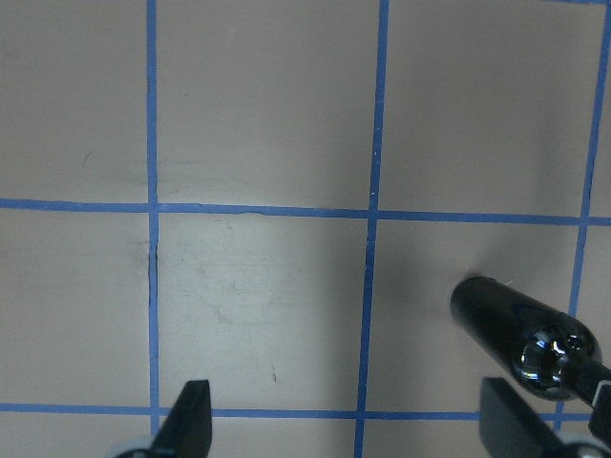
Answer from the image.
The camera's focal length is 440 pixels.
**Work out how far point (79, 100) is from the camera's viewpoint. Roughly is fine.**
It's about 46 centimetres away.

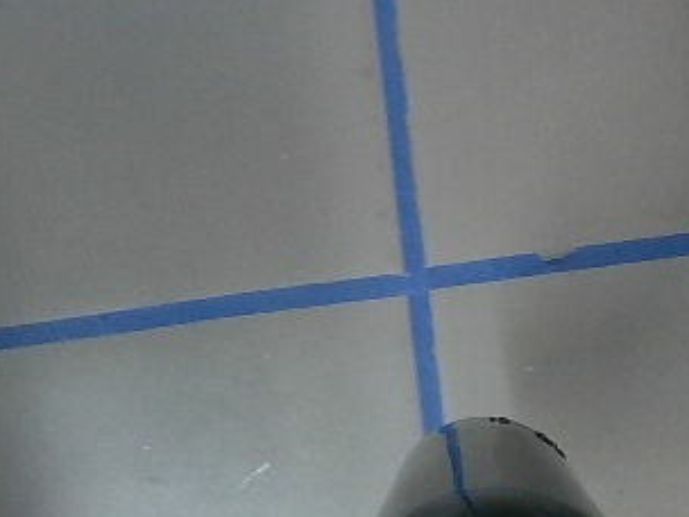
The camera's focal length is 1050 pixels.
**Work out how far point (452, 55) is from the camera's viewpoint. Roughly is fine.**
It's about 46 centimetres away.

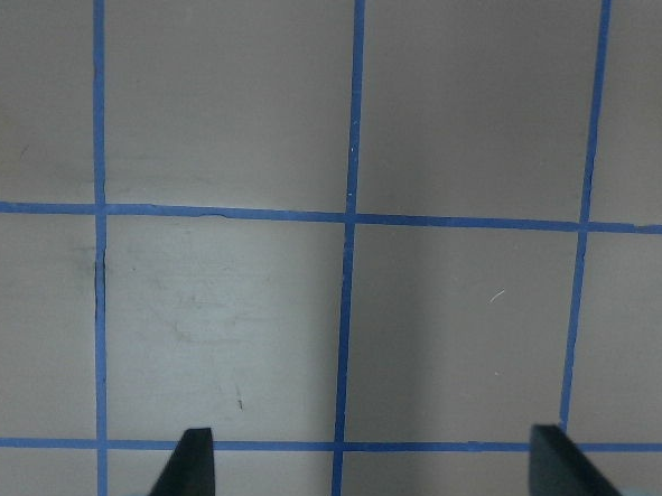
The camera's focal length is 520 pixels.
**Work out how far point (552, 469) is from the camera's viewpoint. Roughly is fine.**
It's about 13 centimetres away.

